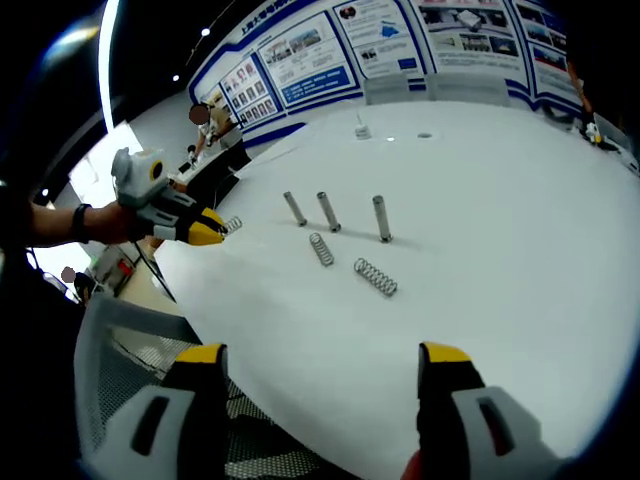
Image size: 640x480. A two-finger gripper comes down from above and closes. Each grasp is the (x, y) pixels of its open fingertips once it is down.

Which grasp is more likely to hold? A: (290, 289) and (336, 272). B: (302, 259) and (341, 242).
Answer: B

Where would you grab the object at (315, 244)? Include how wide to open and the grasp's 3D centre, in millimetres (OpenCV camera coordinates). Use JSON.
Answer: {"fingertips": [[308, 257], [334, 243]], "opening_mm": 38, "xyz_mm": [-3, 3, 263]}

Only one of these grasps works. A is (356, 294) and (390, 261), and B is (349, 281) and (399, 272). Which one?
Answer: A

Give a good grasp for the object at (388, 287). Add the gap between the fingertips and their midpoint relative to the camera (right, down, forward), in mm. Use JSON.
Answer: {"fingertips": [[362, 289], [387, 267]], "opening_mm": 35, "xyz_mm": [52, 31, 206]}

